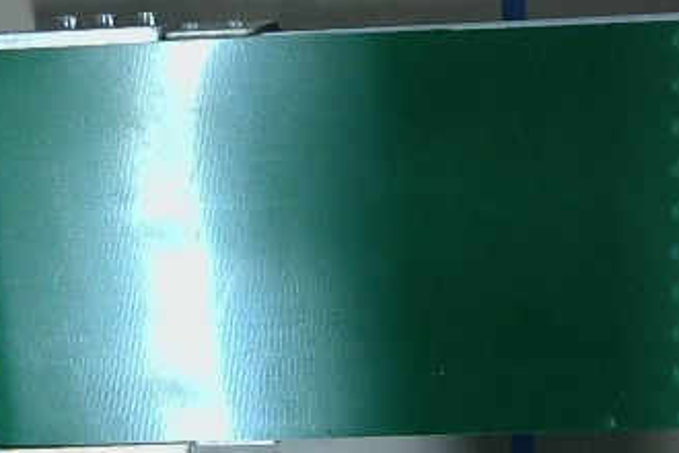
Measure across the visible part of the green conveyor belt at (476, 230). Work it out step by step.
True size ≈ 14.7 cm
Opposite edges: (469, 30), (484, 431)
Size in the image = √((484 - 469)² + (431 - 30)²) = 401 px
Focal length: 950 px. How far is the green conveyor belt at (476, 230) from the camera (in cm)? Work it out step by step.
Distance = focal length · true size / size in the image = 950 · 14.7 / 401 = 34.8 cm
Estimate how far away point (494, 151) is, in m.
0.341
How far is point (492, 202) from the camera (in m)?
0.343
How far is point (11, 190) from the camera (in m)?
0.349
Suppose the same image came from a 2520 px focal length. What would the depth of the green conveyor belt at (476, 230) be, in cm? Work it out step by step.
Distance = focal length · true size / size in the image = 2520 · 14.7 / 401 = 92.4 cm
